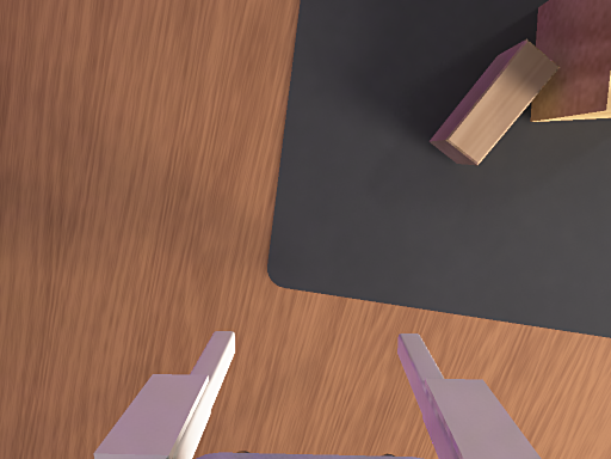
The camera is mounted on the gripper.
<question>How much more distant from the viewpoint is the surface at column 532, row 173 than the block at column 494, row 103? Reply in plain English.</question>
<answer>3.1 cm farther.</answer>
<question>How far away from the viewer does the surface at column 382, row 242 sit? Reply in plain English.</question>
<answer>Its depth is about 19.6 cm.</answer>
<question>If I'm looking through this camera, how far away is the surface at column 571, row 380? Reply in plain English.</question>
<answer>Roughly 20.6 cm from the viewpoint.</answer>
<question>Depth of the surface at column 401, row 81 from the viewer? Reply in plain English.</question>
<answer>I'd estimate 18.0 cm.</answer>
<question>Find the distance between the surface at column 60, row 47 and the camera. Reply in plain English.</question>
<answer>18.6 cm.</answer>
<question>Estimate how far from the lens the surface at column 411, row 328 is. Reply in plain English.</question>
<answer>That's 20.5 cm.</answer>
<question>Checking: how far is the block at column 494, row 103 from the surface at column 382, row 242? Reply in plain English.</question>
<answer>They're about 8.1 cm apart.</answer>
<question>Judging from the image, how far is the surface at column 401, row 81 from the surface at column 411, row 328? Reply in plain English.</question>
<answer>Estimated: 12.7 cm.</answer>
